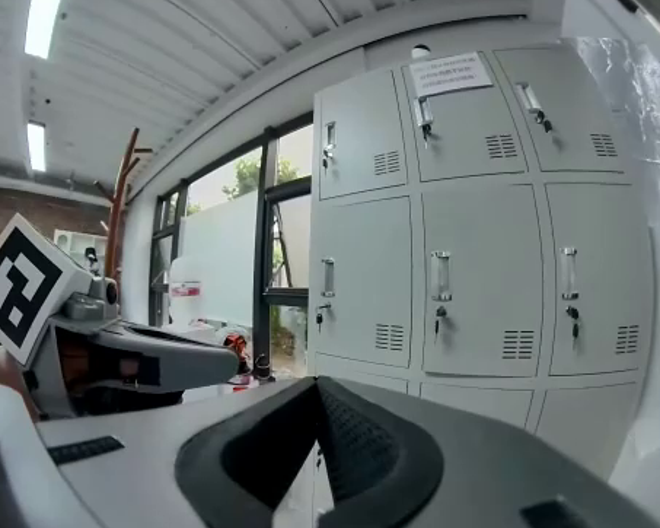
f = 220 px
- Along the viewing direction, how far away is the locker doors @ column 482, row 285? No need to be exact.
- In camera coordinates, the locker doors @ column 482, row 285 has a depth of 42 cm.
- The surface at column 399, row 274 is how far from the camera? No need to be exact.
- In this image, the depth of the surface at column 399, row 274 is roughly 52 cm.
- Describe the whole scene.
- A wrist or hand-held gripper camera looks out over dark gripper fingers toward a bank of pale metal lockers with handles and keys. To the left are black-framed windows, a wooden coat stand and another grey device carrying a black-and-white square marker. The ceiling above is white and ribbed, with bright strip lights.
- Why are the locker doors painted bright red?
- The locker doors aren't red; they're light grey.
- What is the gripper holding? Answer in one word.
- Nothing
